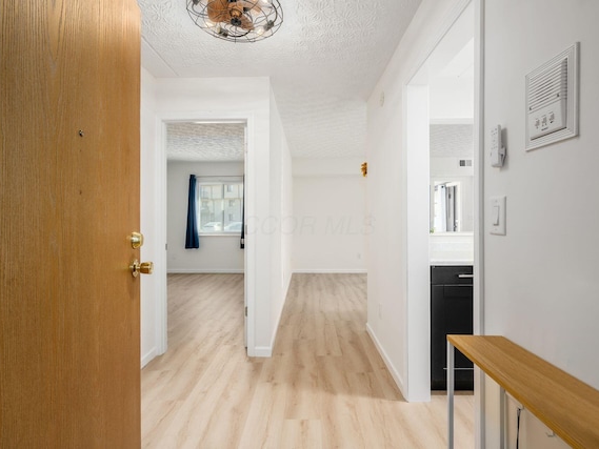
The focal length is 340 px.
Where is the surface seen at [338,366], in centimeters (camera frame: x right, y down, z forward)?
(30, 110, 261)

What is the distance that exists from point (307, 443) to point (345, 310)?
8.56 ft

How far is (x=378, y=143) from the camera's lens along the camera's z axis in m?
3.00

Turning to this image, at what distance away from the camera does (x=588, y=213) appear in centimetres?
74

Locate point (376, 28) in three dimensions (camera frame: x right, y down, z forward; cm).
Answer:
(48, -122, 210)

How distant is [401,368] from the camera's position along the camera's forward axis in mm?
2228

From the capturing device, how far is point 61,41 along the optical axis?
2.50 ft

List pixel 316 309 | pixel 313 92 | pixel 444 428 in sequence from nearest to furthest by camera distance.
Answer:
pixel 444 428, pixel 313 92, pixel 316 309

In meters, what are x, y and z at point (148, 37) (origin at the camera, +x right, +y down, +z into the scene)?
(-0.99, -1.23, 2.25)

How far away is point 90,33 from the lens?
863 mm

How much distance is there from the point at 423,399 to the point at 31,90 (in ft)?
7.73

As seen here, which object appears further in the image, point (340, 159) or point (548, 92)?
point (340, 159)

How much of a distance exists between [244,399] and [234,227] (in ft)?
18.2

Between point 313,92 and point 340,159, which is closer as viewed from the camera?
point 313,92

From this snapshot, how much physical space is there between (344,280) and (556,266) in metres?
5.60

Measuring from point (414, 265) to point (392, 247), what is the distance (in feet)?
1.34

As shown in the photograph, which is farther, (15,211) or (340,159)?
(340,159)

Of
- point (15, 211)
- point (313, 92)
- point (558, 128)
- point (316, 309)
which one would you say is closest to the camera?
point (15, 211)

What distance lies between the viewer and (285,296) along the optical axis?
16.4ft

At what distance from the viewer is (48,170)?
72 cm

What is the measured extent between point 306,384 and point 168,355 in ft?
4.16

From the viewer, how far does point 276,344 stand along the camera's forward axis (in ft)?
10.1

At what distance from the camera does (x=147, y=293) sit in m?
2.79
